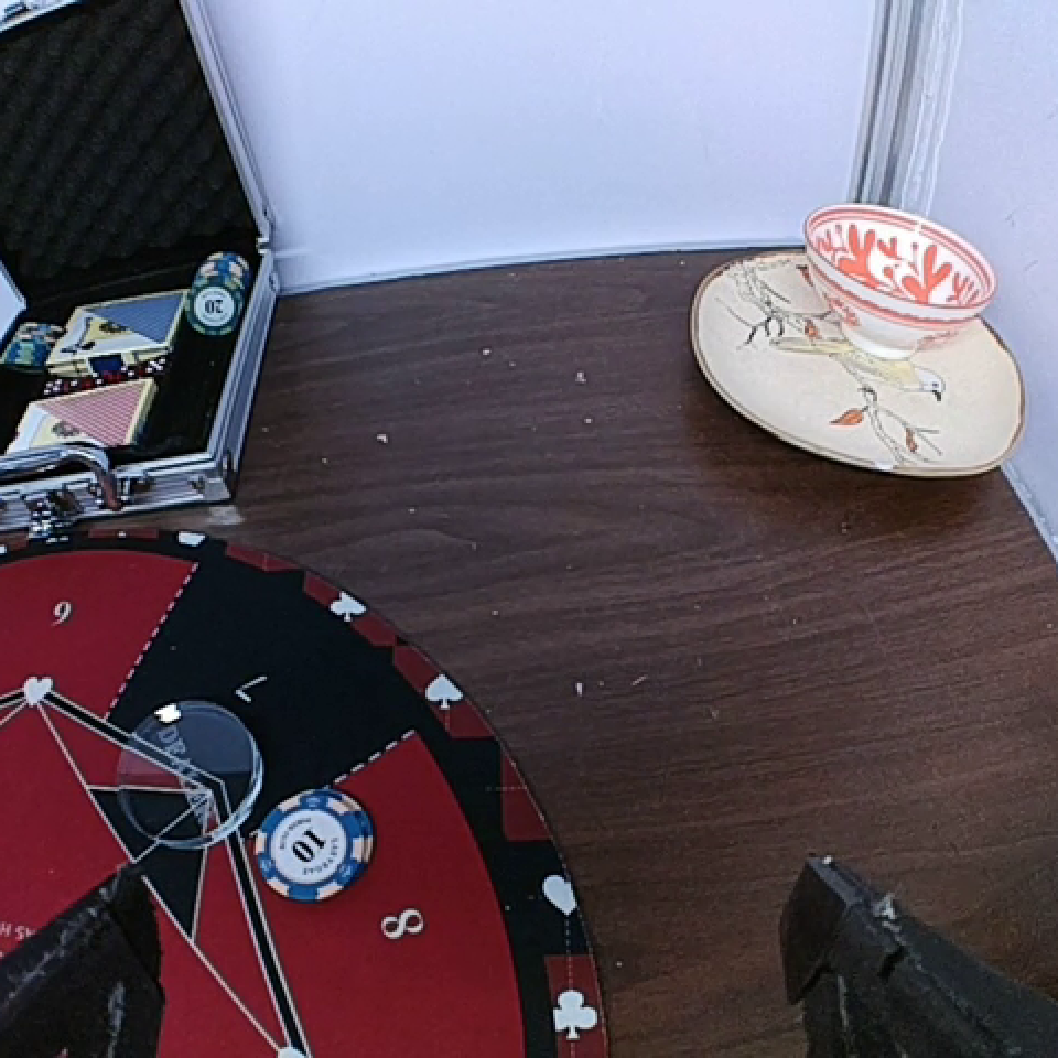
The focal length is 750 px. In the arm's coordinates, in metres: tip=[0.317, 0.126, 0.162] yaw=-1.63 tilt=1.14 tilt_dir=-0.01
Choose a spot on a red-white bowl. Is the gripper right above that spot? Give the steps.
Red-white bowl: at (900, 276)
Spot straight below the gripper: (531, 1006)
Error right in the image ≈ 0.252 m
Error up in the image ≈ 0.347 m
Image right, in the arm's axes = (cos(yaw), sin(yaw)) = (cos(-1.63), sin(-1.63)) = (-0.059, -0.998)
Image up, in the arm's axes = (-sin(yaw), cos(yaw)) = (0.998, -0.059)
Move = error right × image right + error up × image up = 0.252 × (-0.059, -0.998) + 0.347 × (0.998, -0.059) = (0.331, -0.272) m
Target = tip + move = (0.317, 0.126) + (0.331, -0.272) = (0.648, -0.146) m
Length of the move = √(0.331² + (-0.272)²) = 0.428 m
Lined up (within 0.02 m)? 0.428 ≥ 0.02, so no
